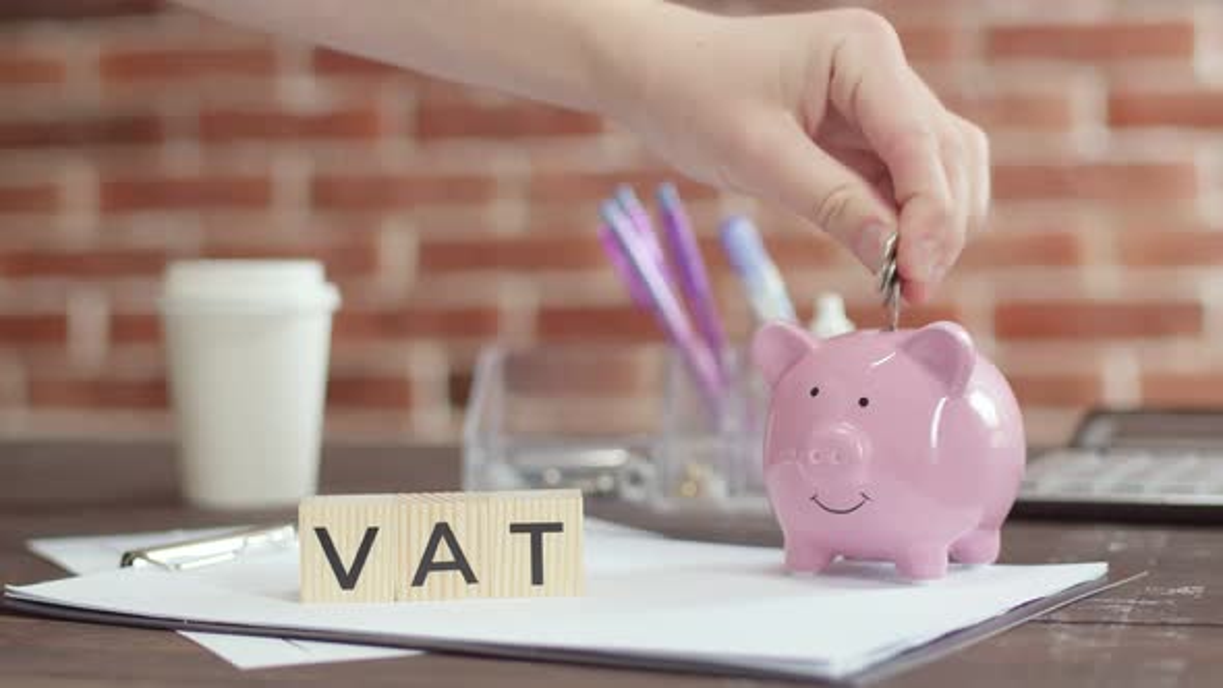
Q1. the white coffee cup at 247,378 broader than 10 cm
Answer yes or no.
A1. no

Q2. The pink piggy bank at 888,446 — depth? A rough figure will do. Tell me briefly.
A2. Looks like 109 cm.

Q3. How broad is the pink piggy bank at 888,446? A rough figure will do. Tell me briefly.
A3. Around 11 cm across.

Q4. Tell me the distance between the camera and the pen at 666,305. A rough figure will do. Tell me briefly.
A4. Maybe 143 cm.

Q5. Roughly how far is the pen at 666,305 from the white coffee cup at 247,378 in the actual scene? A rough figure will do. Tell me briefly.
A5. ~22 cm

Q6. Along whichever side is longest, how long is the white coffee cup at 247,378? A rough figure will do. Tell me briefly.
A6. Probably 13 cm.

